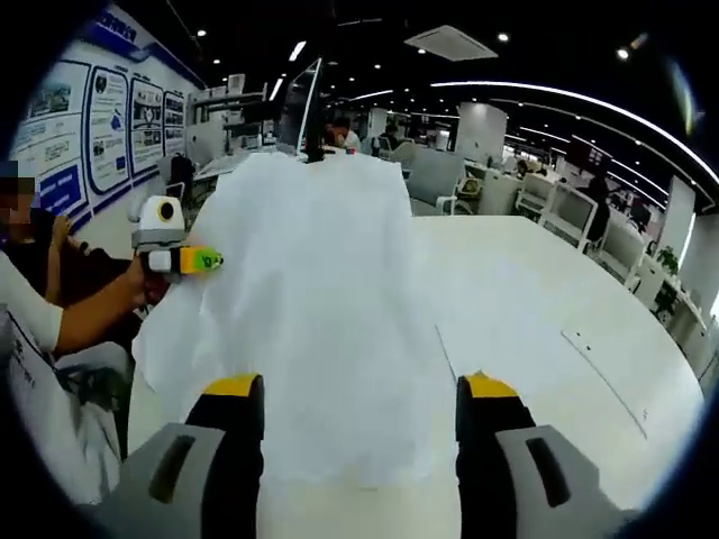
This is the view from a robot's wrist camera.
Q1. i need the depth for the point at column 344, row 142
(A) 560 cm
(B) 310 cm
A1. (B) 310 cm

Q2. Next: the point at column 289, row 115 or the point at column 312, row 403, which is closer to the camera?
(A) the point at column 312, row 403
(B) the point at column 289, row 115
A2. (A) the point at column 312, row 403

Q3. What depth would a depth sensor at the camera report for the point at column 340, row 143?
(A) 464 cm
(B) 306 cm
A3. (B) 306 cm

